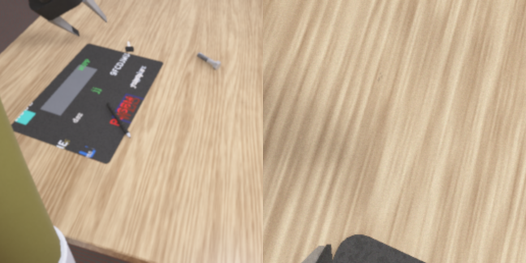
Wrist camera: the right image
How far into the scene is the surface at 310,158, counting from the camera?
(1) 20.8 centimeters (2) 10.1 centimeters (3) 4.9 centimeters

1

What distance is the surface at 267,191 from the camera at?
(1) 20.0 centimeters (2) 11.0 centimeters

1

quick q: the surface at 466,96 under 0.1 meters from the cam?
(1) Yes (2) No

2

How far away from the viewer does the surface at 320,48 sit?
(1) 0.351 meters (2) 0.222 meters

2

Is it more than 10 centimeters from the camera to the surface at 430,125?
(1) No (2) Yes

2

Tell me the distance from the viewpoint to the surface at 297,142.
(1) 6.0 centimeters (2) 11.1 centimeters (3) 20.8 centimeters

3

